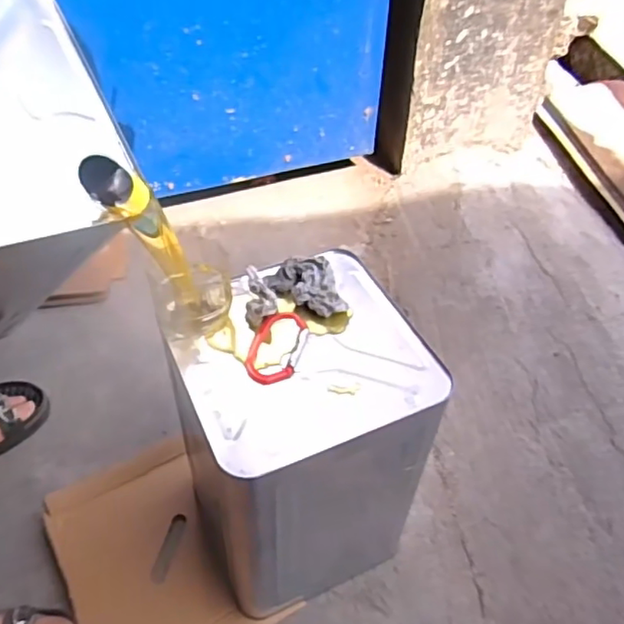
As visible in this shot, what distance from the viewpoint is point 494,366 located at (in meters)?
0.987

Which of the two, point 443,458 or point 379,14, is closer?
point 443,458

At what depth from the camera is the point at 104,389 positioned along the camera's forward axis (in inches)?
39.04

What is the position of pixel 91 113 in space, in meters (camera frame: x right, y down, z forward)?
(-0.193, -0.173, 0.515)

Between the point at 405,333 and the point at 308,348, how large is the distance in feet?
0.336

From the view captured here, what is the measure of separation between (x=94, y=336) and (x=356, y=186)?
68.6 centimetres

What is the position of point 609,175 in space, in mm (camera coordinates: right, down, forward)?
(685, -314, 1369)

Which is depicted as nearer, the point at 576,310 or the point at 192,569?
the point at 192,569

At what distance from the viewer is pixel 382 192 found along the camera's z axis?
53.48 inches

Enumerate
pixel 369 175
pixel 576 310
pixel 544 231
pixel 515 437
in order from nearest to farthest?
pixel 515 437 < pixel 576 310 < pixel 544 231 < pixel 369 175

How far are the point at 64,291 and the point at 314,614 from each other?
0.694m

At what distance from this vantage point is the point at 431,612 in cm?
75.6

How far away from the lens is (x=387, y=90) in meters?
1.279

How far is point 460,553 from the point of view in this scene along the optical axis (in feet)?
2.631

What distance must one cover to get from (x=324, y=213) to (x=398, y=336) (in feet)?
2.489

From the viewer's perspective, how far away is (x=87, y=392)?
0.989 meters

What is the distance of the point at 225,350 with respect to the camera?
0.576 meters

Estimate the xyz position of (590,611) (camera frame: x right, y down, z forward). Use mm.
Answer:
(336, 361, 711)

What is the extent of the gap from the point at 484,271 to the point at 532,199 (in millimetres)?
237

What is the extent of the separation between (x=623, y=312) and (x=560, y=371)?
0.207 meters

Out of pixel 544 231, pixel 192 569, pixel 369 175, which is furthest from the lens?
pixel 369 175

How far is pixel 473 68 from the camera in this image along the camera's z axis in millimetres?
1219

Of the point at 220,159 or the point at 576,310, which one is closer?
the point at 576,310
